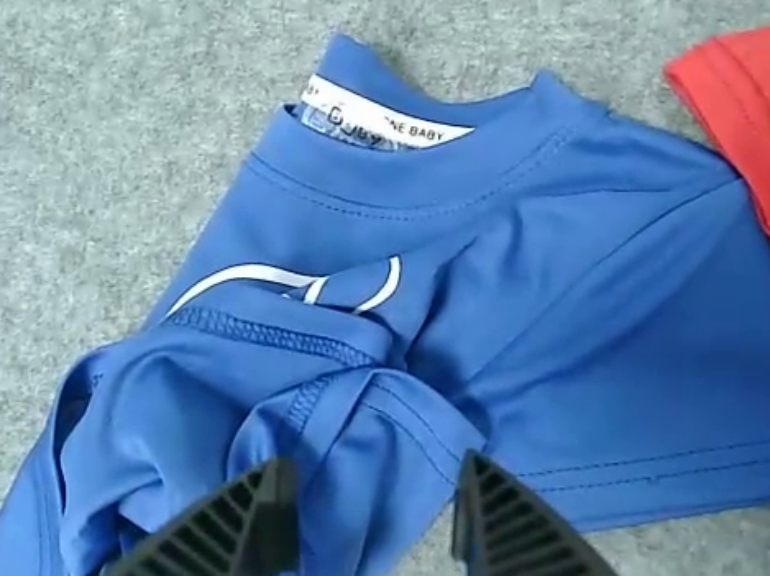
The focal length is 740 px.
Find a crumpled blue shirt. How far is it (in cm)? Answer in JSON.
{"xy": [590, 315], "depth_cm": 23.8}
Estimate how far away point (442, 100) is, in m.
0.28
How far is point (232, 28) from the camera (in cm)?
30.7
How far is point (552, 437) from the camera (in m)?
0.24
